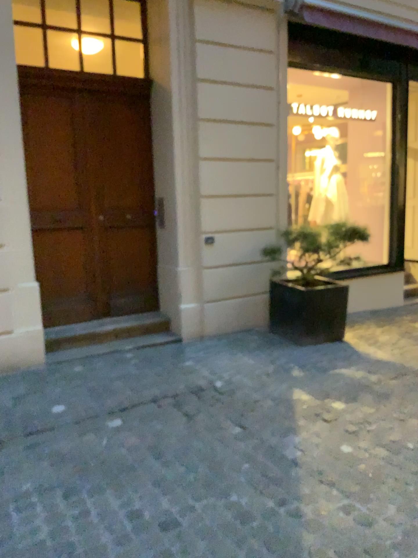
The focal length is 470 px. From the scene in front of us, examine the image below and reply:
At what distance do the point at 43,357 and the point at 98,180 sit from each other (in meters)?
1.88

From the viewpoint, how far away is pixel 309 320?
15.8 feet

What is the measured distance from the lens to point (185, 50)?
464 cm

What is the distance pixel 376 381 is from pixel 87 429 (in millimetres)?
2231

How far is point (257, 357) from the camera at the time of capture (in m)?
4.44

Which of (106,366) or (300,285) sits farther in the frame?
(300,285)

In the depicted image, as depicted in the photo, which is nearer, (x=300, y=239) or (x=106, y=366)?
(x=106, y=366)

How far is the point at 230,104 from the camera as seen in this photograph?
16.1ft

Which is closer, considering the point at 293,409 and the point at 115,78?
the point at 293,409

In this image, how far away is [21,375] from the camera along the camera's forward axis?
3973 millimetres

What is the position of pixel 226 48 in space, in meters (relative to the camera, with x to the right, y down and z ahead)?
(0.19, -2.33, 4.84)

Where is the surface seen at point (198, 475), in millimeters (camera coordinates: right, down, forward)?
(-51, 1028, 2373)

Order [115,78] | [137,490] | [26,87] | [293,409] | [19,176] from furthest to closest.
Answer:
1. [115,78]
2. [26,87]
3. [19,176]
4. [293,409]
5. [137,490]

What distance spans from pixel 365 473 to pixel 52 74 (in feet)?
14.0

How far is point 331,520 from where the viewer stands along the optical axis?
77.6 inches

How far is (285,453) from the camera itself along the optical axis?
8.43ft

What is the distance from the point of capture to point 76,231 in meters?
4.83

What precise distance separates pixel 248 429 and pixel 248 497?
73 centimetres

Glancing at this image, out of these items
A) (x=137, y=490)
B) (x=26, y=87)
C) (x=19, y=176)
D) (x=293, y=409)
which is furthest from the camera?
(x=26, y=87)

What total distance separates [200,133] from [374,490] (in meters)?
3.69

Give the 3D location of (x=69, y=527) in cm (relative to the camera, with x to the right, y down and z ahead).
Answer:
(-60, 109, 201)

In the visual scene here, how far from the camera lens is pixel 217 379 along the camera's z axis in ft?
12.6

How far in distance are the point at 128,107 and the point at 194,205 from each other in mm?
1277
